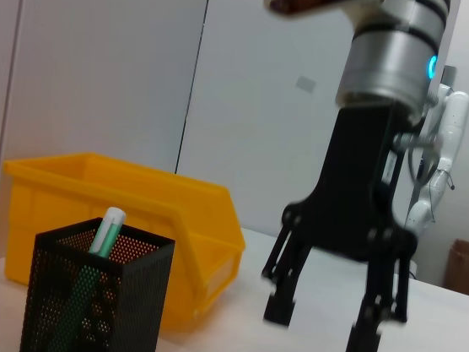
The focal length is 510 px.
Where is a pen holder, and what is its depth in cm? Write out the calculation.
Location: (94, 306)
Edges: (28, 284), (163, 303)
Apparent size = sqrt((163 - 28)**2 + (303 - 284)**2) = 136 px
Real size ~ 9.6 cm
Distance from the camera = focal length * real size / apparent size = 510 * 9.6 / 136 = 36.0 cm
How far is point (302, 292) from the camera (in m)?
0.643
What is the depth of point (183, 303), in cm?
46.2
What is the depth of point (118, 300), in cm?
33.1
